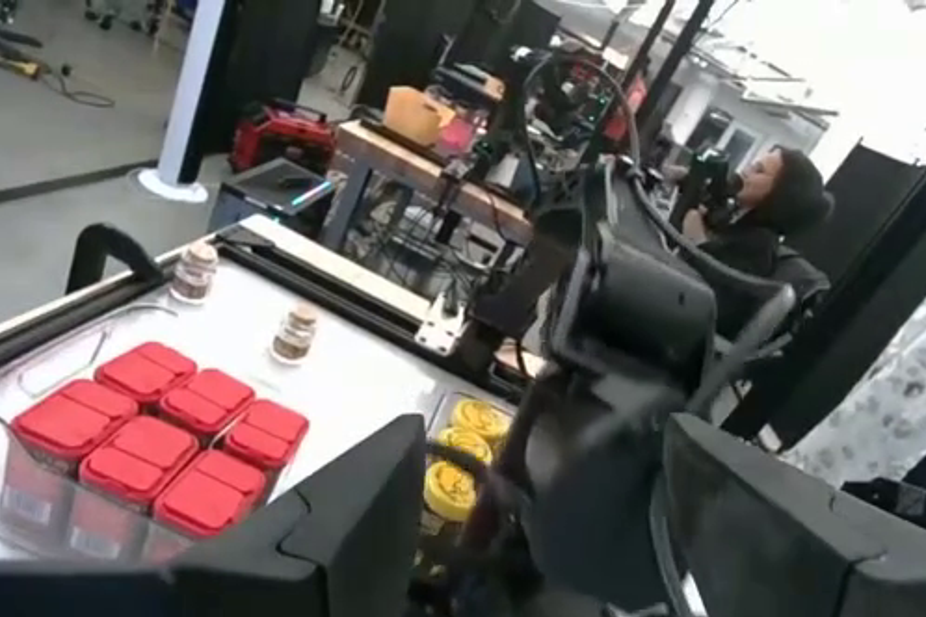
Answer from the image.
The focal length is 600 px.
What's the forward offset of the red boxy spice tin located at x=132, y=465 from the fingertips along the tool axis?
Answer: Counting only the direction the gripper points, the red boxy spice tin located at x=132, y=465 is ahead of the jaw tips by 22.3 centimeters.
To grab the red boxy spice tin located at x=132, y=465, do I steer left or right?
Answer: Relative to the gripper, the red boxy spice tin located at x=132, y=465 is on the left.
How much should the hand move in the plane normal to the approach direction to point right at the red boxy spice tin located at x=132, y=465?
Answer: The sideways and vertical offset from the gripper's axis to the red boxy spice tin located at x=132, y=465 is 23.4 centimeters left and 14.4 centimeters down.
